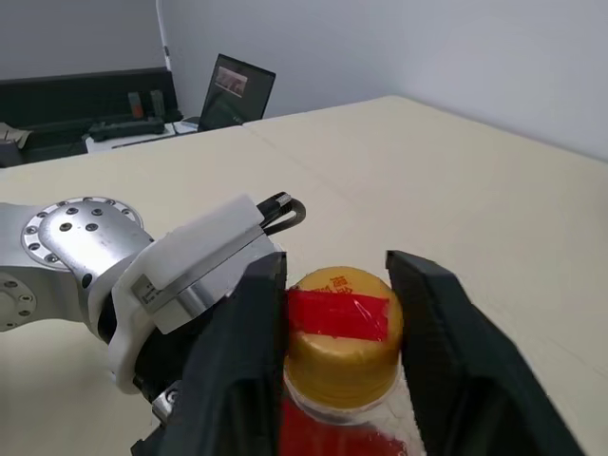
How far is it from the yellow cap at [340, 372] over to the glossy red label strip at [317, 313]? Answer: About 0.013m apart.
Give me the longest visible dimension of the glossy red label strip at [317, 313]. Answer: I'd guess 0.022m.
